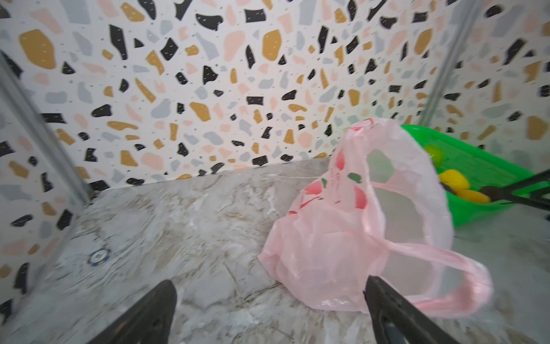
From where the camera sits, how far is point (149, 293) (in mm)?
77

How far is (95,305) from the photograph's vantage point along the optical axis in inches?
12.93

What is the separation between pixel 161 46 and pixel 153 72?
5.9 centimetres

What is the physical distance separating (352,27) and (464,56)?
0.419m

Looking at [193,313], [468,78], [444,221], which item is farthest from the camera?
[468,78]

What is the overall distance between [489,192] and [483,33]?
47.0cm

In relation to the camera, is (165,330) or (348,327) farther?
(348,327)

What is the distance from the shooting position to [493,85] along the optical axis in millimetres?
582

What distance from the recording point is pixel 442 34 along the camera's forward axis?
0.621m

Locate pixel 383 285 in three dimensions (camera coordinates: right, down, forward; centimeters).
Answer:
(4.8, 4.1, 8.2)

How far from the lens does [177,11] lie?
0.426 meters

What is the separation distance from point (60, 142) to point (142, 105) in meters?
0.219

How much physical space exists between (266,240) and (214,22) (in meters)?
0.483

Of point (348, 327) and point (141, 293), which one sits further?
point (141, 293)

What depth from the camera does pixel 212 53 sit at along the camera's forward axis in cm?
48.3

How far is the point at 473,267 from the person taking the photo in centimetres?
13.4

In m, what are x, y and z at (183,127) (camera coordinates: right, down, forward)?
(-0.254, -0.143, 0.557)

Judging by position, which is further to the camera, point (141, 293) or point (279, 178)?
point (279, 178)

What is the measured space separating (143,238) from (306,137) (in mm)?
550

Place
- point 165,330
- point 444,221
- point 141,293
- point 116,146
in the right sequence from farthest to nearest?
1. point 116,146
2. point 141,293
3. point 444,221
4. point 165,330

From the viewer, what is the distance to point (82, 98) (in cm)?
45.7

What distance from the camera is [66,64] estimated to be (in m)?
0.420

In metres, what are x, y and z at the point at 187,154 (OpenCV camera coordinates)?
(-0.261, -0.078, 0.601)
